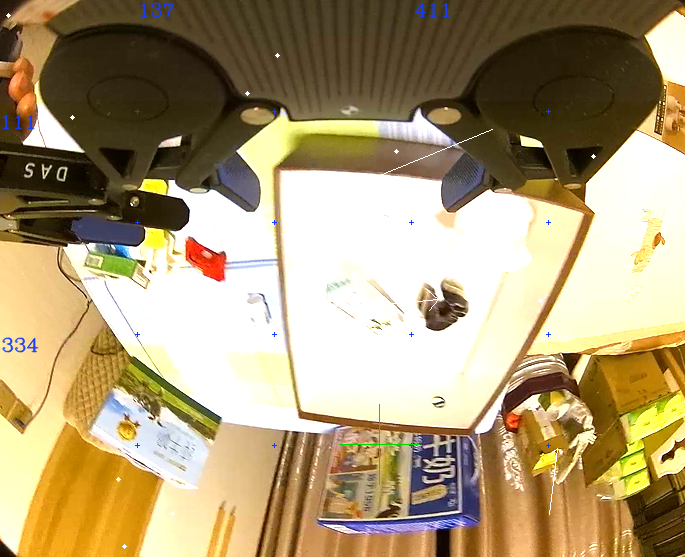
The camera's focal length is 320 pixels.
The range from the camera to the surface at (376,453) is 0.523 m.
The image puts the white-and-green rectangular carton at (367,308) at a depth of 0.353 m.
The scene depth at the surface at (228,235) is 0.377 m.
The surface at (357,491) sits 0.476 m from the camera.
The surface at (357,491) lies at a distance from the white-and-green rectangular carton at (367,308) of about 0.357 m.
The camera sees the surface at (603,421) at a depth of 0.735 m.
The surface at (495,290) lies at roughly 0.373 m from the camera.
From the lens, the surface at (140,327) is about 0.524 m away.
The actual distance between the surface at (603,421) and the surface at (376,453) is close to 0.833 m.
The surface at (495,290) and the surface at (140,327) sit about 0.616 m from each other.
